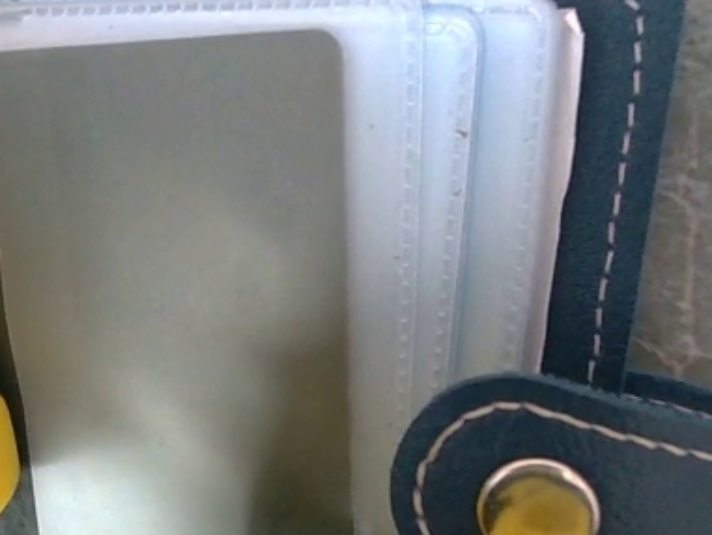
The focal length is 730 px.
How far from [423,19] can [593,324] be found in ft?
0.117

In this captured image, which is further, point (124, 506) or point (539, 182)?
point (124, 506)

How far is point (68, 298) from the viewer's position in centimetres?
9.1

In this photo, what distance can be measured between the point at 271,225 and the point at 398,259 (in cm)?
1.5

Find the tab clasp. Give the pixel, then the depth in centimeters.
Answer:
(576,506), 6.1 centimeters

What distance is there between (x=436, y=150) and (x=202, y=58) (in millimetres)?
28

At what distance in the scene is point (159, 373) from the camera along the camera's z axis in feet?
0.294

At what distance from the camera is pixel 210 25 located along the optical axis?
8.1 cm

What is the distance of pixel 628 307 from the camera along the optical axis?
78 millimetres

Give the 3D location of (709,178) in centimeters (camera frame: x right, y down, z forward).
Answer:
(3.6, -0.9, 7.8)

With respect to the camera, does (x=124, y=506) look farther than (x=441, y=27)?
Yes

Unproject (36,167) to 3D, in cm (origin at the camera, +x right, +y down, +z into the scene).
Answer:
(-3.9, -1.2, 8.8)

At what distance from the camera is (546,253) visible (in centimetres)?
7.6

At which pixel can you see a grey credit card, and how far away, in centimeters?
[165,290], 8.7 centimeters

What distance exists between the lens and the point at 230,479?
9.0 centimetres

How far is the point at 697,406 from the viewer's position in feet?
0.247

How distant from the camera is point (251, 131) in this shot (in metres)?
0.080

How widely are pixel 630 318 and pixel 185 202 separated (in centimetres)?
5.1
